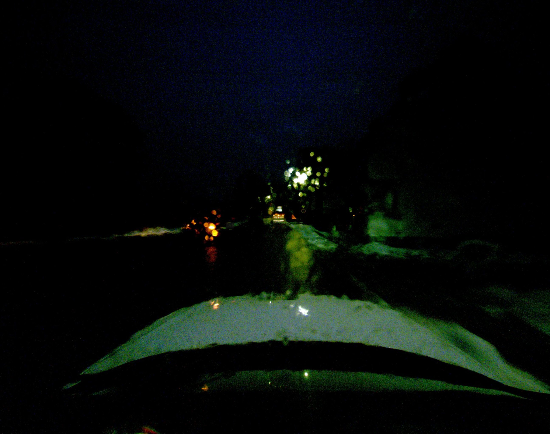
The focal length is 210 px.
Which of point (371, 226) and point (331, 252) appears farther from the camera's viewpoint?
point (371, 226)

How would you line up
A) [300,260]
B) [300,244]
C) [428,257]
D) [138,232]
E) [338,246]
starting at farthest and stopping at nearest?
1. [138,232]
2. [300,244]
3. [338,246]
4. [428,257]
5. [300,260]

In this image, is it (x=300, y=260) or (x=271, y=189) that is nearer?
(x=300, y=260)

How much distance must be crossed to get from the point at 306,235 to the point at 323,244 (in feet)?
16.4

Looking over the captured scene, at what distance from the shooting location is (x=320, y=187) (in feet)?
110

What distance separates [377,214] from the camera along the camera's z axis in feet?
33.1

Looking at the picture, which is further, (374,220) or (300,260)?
(374,220)

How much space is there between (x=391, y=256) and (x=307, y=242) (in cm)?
471

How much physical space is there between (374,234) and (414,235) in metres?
1.85

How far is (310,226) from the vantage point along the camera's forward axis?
22.7m

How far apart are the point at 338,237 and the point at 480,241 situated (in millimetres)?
6793

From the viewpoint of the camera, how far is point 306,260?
7.02 m

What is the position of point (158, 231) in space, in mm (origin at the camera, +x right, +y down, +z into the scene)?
(-13178, 1748, 22537)

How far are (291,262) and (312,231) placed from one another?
10.1 metres

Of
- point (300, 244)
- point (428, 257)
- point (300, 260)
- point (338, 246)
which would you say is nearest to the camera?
point (300, 260)

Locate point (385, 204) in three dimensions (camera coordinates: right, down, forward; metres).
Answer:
(5.24, -0.55, 10.09)

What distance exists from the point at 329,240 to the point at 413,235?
4075 mm

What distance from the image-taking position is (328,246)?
31.6ft

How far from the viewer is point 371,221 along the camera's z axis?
10128mm

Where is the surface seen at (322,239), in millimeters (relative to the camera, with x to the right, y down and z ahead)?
(2470, 1330, 11535)

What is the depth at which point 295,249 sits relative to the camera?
9.02 m

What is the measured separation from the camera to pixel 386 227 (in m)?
10.0

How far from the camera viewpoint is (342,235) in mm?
15240
